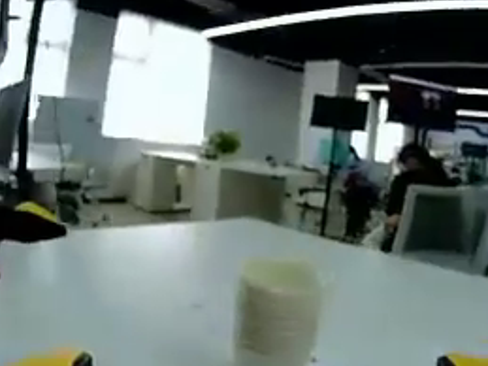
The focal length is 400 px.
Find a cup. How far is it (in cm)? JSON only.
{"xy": [277, 319], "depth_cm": 30.9}
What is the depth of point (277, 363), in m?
0.318
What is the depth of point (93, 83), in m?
4.873
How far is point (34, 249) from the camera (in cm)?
70.8
